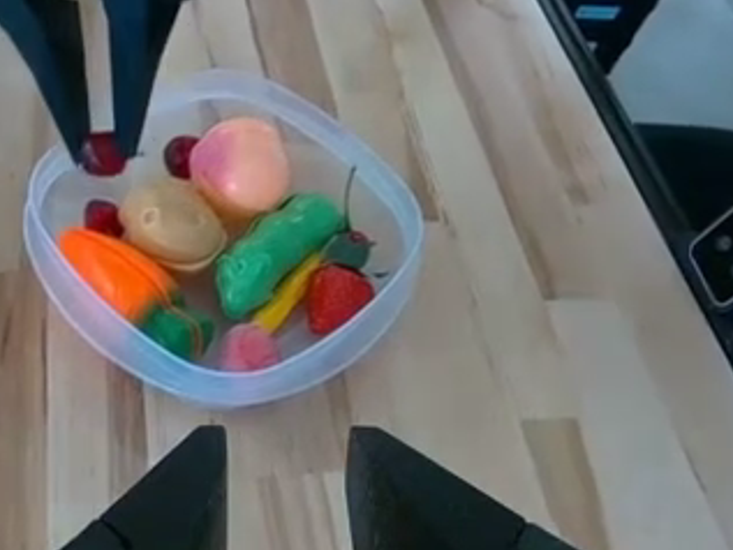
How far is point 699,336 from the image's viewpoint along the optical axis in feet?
1.500

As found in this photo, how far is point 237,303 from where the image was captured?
1.121 ft

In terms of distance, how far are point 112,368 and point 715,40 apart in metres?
2.461

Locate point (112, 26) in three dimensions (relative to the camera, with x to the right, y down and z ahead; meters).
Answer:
(-0.103, -0.101, 0.297)

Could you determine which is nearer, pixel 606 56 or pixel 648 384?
pixel 648 384

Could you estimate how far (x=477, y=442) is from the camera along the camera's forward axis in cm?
37.4

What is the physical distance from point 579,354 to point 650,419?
0.047m

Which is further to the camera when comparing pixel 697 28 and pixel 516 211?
pixel 697 28

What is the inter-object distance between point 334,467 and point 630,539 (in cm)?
14.2

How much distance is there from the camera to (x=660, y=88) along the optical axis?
2182mm

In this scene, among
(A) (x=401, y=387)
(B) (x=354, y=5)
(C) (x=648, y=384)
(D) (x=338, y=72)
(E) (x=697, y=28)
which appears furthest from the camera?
(E) (x=697, y=28)

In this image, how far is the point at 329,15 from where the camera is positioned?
0.560 metres

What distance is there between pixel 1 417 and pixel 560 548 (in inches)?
11.85

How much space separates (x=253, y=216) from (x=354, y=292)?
0.208 ft

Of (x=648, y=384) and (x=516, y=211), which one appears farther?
(x=516, y=211)

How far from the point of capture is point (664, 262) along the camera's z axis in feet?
1.598

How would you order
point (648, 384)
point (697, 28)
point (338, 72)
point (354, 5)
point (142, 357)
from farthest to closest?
point (697, 28), point (354, 5), point (338, 72), point (648, 384), point (142, 357)

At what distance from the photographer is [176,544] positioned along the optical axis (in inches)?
2.61

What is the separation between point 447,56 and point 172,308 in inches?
12.47

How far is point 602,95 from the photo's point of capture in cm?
57.9

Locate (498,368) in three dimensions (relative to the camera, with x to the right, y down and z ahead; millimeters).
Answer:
(66, 49, 404)

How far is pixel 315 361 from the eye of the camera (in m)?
0.333

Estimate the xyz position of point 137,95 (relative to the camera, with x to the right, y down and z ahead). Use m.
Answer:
(-0.096, -0.075, 0.307)
